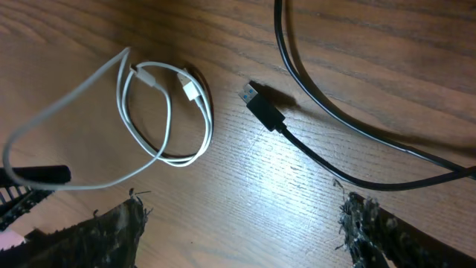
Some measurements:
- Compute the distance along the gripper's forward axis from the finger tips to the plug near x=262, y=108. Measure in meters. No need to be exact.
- 0.10 meters.
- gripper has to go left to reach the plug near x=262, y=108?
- no
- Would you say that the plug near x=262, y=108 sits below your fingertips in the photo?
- No.
